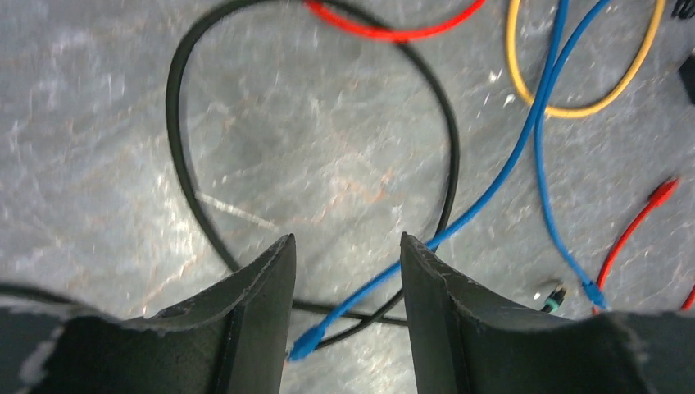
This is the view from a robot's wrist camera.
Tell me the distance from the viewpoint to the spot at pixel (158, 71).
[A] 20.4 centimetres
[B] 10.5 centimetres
A
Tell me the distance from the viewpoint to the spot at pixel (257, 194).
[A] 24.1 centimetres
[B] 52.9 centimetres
A
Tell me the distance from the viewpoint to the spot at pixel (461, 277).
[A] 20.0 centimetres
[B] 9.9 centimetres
B
